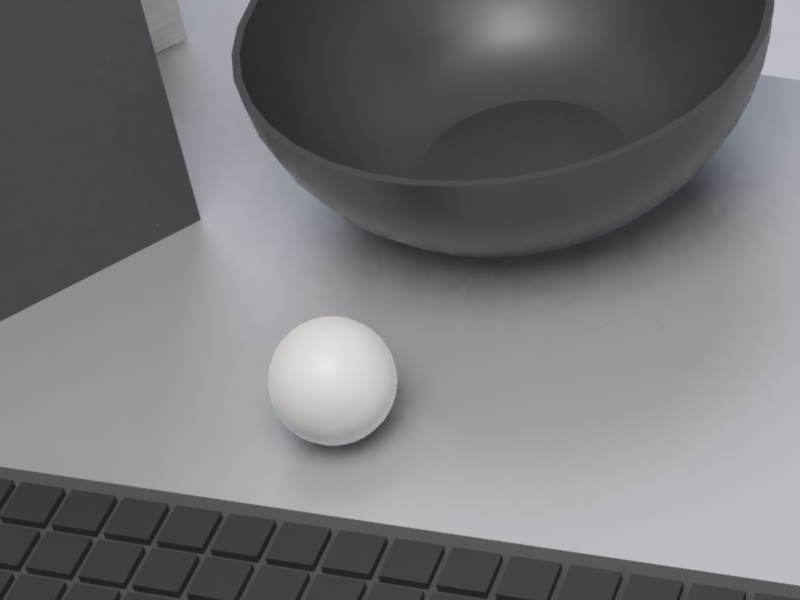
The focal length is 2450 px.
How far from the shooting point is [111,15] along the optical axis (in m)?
0.862

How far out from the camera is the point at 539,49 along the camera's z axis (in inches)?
37.63

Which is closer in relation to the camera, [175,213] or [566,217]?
[566,217]

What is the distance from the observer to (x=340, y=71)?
36.96 inches

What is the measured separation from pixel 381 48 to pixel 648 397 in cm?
20.7

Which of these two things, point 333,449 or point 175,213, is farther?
point 175,213

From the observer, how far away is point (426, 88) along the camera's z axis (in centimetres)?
95.1

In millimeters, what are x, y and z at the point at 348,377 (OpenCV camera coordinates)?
(-17, 25, 795)

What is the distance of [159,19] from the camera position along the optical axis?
101.0 centimetres

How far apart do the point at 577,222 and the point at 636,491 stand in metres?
0.097

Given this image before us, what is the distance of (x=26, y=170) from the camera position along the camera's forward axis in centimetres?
87.5

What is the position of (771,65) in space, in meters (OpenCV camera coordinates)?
(0.382, -0.241, 2.521)

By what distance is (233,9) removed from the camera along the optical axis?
1036mm

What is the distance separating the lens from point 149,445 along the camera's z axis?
0.838 meters

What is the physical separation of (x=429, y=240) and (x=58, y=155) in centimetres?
14.2

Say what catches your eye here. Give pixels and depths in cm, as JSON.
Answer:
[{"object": "bowl", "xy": [496, 109], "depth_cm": 94.5}]

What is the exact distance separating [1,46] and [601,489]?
256 millimetres

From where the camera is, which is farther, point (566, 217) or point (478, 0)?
point (478, 0)
